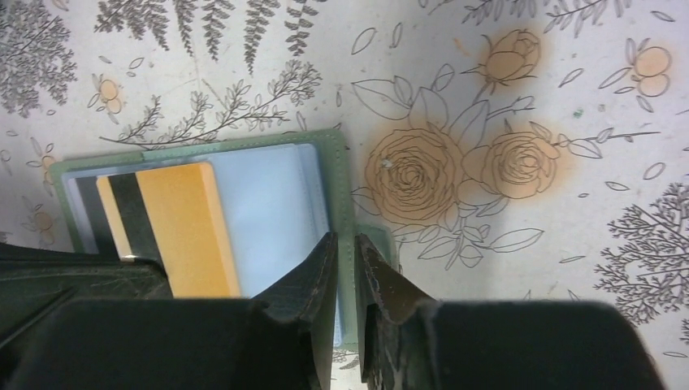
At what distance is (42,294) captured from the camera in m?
0.155

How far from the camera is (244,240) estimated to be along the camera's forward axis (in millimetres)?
168

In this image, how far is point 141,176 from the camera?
0.549 ft

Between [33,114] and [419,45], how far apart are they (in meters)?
0.203

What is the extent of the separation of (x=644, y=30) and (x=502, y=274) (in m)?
0.099

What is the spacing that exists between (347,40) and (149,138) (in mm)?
108

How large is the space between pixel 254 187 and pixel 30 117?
136mm

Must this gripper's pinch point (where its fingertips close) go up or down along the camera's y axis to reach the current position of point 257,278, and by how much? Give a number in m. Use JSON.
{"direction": "down", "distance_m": 0.021}

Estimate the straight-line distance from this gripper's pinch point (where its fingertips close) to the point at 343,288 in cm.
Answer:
2.8

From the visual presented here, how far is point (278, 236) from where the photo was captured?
6.49 inches

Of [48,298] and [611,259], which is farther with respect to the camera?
[48,298]

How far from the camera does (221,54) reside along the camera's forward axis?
0.153 metres

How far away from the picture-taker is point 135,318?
1.29 inches

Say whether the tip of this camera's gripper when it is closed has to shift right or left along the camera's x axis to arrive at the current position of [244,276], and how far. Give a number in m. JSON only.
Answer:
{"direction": "left", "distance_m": 0.050}

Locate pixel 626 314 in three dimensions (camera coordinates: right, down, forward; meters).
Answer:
(0.110, 0.046, 0.137)

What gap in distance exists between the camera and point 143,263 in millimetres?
175

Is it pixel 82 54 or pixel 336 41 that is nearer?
pixel 336 41

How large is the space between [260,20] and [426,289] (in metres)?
0.135

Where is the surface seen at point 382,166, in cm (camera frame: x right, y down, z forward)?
(1.4, -1.3, 14.8)

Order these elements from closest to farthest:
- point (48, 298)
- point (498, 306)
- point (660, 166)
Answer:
point (498, 306), point (660, 166), point (48, 298)

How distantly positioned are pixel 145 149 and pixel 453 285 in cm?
16.1

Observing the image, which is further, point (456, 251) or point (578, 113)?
point (456, 251)

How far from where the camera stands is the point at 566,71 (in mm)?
124

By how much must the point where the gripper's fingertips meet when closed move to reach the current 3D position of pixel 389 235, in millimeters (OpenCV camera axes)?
(19, -3, 4)

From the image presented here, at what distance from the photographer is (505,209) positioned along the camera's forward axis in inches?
5.49

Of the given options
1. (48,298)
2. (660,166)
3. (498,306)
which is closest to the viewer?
(498,306)

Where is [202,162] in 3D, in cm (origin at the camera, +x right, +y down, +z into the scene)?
(-6.7, -1.7, 16.3)
